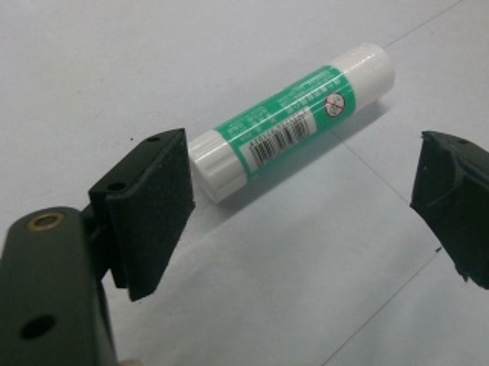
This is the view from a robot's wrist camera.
| 3D distance between the white cap located at (365, 64) and the green label located at (300, 112) | 4 cm. |
